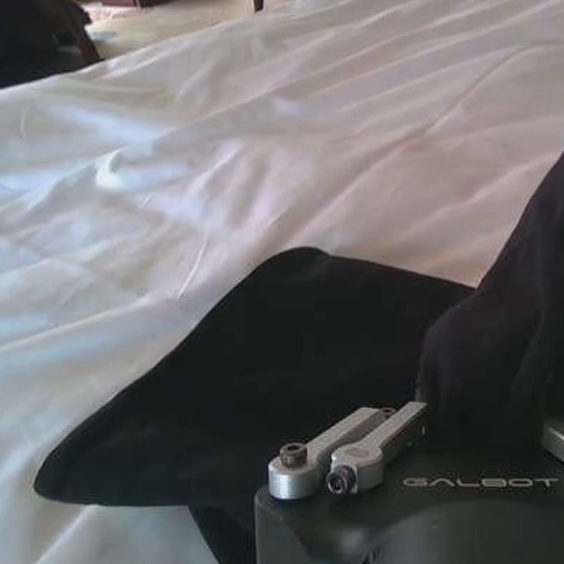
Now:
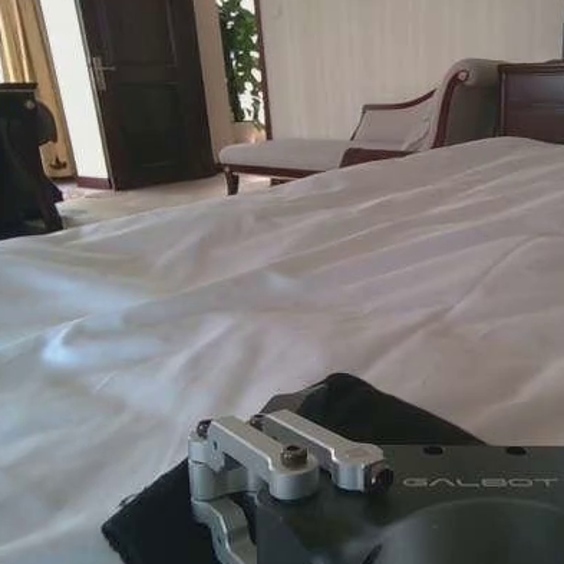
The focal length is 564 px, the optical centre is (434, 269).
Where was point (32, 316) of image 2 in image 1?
[82, 148]
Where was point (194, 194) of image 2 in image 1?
[219, 6]
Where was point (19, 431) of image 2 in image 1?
[90, 238]
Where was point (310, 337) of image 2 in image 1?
[308, 156]
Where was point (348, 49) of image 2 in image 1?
out of view
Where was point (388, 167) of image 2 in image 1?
out of view
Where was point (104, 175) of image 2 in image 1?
out of view
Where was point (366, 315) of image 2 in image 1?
[358, 133]
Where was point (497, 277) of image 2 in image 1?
[481, 92]
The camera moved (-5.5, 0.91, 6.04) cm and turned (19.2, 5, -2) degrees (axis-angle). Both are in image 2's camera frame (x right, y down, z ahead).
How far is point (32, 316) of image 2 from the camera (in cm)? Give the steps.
In image 1: (82, 148)
Lens distortion: too large to triangulate
Depth by eye ≈ 43.2 cm
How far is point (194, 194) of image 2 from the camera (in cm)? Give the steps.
In image 1: (219, 6)
Lens distortion: small
Without the rotation = (219, 6) rotated by (-19.2, -5, 2) degrees = (189, 199)
Shift in x = 189 − 194 = -5 px, too small to triangulate
Depth by eye ≈ 422.8 cm
